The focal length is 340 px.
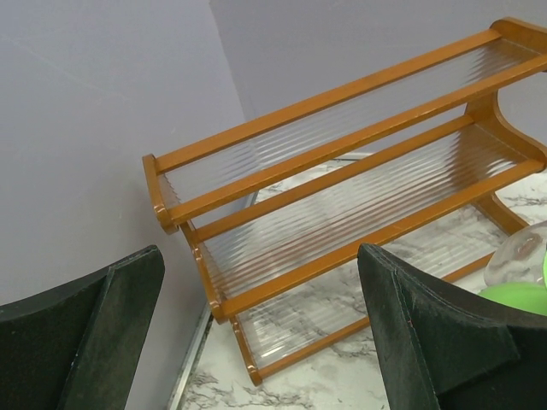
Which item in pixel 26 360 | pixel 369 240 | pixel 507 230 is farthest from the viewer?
pixel 507 230

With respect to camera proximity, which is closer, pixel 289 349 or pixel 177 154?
pixel 177 154

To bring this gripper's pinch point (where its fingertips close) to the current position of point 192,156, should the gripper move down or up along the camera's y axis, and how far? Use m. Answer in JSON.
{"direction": "up", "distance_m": 0.078}

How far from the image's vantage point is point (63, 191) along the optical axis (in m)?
0.33

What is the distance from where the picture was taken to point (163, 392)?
0.48 meters

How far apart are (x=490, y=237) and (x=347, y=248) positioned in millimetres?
315

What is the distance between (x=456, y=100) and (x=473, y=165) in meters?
0.23

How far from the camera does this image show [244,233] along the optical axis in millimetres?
609

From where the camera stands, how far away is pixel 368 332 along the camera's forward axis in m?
0.50

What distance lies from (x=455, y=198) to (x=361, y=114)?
0.552 ft

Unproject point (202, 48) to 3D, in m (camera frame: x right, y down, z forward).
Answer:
(-0.125, -0.273, 0.564)

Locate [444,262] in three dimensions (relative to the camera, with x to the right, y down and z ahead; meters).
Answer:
(0.280, 0.088, 0.554)

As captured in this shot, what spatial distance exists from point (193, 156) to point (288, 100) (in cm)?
38.5

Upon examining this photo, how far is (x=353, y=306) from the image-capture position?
53.3 cm

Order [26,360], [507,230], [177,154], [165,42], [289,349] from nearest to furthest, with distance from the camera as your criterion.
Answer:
[26,360], [177,154], [165,42], [289,349], [507,230]

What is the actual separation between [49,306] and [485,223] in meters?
0.66

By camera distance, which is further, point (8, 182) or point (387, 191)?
point (387, 191)

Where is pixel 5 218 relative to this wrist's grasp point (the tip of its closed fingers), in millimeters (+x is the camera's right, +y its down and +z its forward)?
(-218, -11, 126)

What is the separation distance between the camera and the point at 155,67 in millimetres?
449

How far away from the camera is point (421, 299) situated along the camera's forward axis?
0.09 metres

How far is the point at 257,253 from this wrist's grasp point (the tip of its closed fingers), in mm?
454

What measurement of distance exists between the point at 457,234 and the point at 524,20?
344mm

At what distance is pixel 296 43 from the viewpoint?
606 mm

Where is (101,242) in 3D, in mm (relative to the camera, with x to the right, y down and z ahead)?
(-196, 37, 373)

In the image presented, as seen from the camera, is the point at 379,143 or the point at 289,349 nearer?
the point at 289,349

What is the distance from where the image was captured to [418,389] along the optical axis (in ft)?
0.29

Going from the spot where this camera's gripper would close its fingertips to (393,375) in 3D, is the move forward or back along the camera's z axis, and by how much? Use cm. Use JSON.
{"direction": "back", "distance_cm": 4.1}
